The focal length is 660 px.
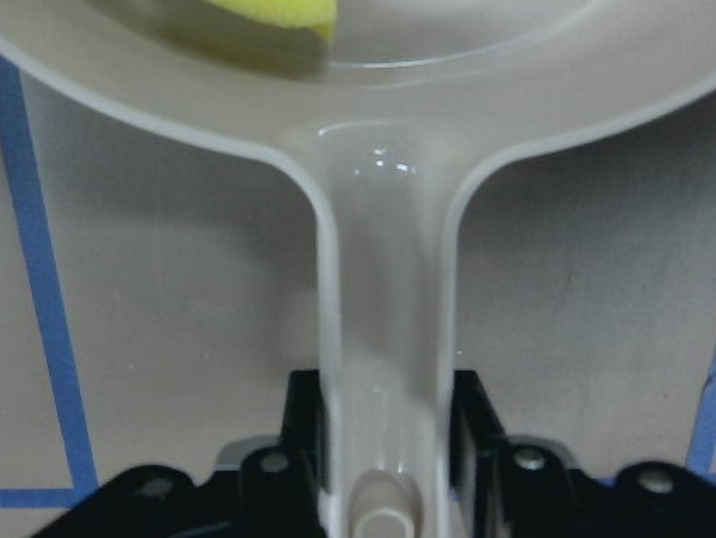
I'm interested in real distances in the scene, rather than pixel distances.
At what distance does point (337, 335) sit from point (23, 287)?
0.127m

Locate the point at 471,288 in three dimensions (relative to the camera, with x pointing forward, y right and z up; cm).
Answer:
(22.4, 3.8, -0.7)

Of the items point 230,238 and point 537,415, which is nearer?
point 230,238

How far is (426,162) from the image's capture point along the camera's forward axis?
0.498 feet

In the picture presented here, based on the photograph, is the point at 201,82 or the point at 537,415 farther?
the point at 537,415

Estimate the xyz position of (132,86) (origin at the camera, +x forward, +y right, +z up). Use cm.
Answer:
(14.4, -5.0, 4.1)

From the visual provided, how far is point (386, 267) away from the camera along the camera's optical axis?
6.21 inches

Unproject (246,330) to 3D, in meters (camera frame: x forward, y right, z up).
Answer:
(0.227, -0.039, -0.021)

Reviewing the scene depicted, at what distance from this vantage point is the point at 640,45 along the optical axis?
0.164 m

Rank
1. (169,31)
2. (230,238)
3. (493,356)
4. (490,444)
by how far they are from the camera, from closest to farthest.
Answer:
1. (490,444)
2. (169,31)
3. (230,238)
4. (493,356)

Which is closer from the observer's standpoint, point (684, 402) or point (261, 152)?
point (261, 152)

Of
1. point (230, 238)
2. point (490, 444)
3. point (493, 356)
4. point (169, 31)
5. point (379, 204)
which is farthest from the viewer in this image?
point (493, 356)

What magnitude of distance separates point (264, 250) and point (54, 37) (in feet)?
0.308

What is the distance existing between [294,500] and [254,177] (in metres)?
0.125

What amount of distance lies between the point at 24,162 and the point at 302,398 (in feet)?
0.411

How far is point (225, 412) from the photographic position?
241 mm

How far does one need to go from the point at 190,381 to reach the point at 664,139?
0.177m

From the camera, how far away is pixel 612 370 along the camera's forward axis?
0.790ft

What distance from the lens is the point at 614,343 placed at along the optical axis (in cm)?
23.6

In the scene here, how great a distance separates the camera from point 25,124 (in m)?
0.194

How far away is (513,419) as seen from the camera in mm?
248

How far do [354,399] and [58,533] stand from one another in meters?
0.080

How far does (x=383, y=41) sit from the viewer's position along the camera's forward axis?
7.25 inches
